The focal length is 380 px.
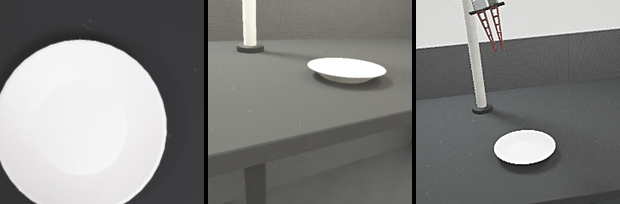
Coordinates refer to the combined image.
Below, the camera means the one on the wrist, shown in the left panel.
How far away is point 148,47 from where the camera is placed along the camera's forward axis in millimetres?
417

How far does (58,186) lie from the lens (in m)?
0.408

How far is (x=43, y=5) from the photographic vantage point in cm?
43.4

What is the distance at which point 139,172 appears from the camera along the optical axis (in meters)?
0.391

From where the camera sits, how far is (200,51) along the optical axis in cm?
41.0
